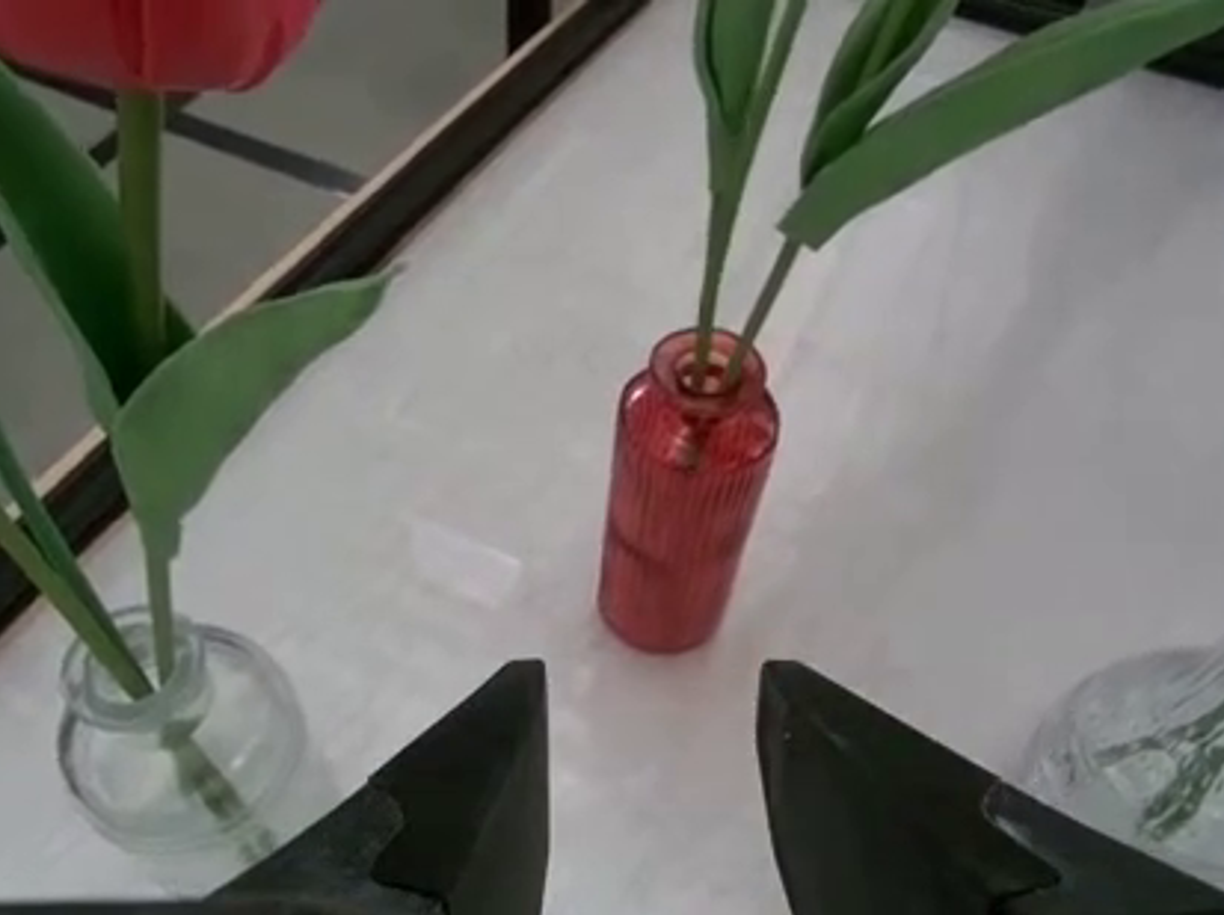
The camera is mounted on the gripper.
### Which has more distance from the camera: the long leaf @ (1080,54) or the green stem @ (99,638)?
The green stem

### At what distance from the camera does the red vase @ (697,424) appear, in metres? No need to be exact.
0.29 metres

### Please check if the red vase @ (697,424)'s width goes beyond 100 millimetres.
No

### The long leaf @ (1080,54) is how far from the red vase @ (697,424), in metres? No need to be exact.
0.14 metres

